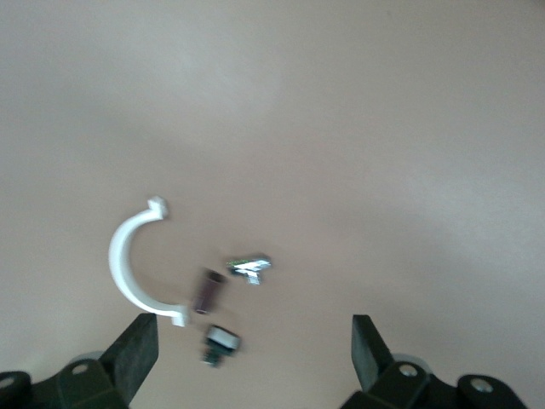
From the white curved clip at (119, 259), how far is the small black switch at (220, 343)?
about 20.1 cm
Check: the small black switch at (220, 343) nearer than 100 cm to camera?
yep
Estimate the true distance between the spot at pixel (396, 125) and the spot at pixel (434, 331).
about 31.0 cm
I want to know how far the spot at pixel (385, 244) is from the camera.
about 47.6 cm
Work out how far the spot at pixel (307, 329) is from the spot at pixel (27, 48).
about 58.7 cm
